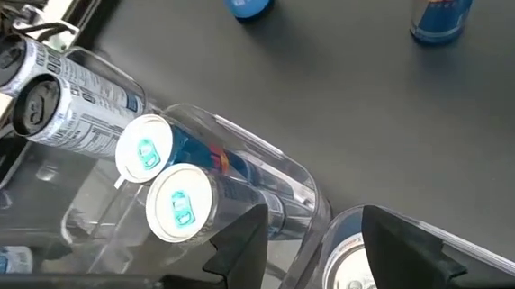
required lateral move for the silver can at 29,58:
left
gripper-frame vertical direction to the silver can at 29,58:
up
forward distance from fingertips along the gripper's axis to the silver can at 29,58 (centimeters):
17.4
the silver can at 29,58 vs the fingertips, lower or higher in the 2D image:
higher
